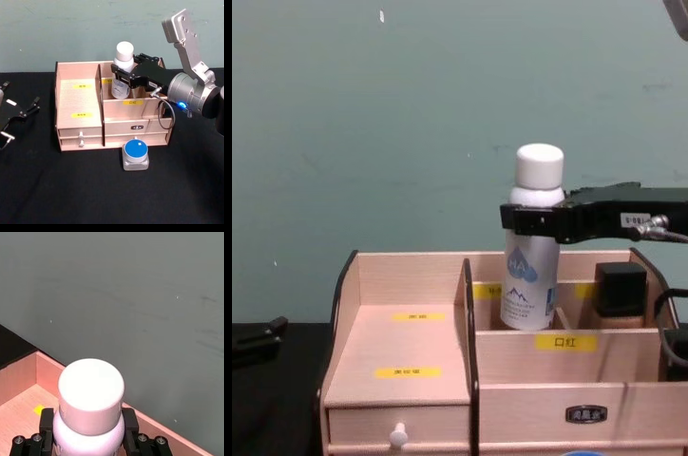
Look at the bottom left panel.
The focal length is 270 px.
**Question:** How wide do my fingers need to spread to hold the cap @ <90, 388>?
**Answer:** About 1.2 in.

